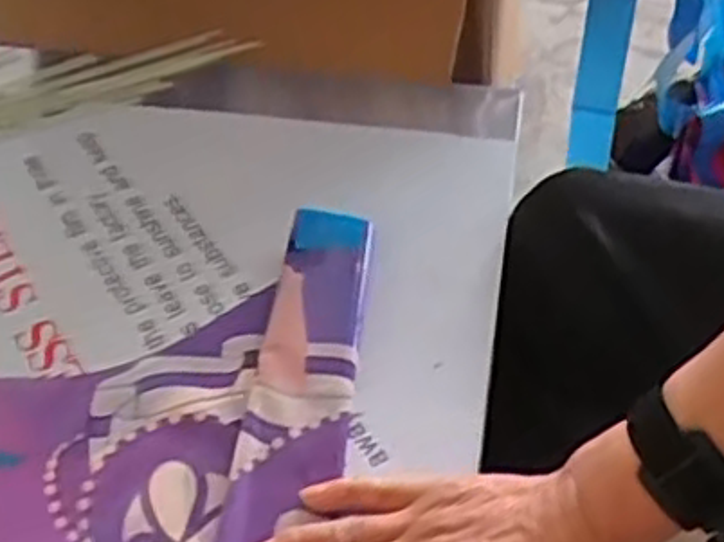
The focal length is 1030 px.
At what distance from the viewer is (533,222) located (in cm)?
60.8

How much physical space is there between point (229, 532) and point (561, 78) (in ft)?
3.10

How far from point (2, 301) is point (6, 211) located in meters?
0.07

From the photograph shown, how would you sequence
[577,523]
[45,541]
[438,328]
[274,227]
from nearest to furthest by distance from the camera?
[577,523]
[45,541]
[438,328]
[274,227]

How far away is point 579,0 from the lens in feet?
4.62

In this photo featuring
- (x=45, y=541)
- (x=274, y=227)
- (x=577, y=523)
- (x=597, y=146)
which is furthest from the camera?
(x=597, y=146)

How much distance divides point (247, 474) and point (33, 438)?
113mm

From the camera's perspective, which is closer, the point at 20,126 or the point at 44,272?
the point at 44,272

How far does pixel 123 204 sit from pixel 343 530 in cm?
25.9

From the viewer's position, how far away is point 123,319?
58.0 cm

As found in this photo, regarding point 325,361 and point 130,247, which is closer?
point 325,361

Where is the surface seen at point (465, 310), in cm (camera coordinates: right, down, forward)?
(5.8, 2.2, 57.3)

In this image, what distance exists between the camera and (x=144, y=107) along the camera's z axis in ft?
2.25

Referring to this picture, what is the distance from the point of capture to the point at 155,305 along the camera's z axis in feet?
1.92

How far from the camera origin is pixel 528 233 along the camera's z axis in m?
0.60

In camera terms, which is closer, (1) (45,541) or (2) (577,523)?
(2) (577,523)

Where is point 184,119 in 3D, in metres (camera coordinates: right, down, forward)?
(-0.118, -0.101, 0.686)

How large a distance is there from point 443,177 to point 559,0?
874 millimetres

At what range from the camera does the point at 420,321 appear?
0.56 meters

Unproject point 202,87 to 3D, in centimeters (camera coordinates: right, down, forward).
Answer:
(-11.1, -12.9, 72.1)

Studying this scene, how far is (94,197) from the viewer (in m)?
0.64

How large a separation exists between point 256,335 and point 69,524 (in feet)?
0.43

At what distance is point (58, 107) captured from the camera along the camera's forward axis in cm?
68.9
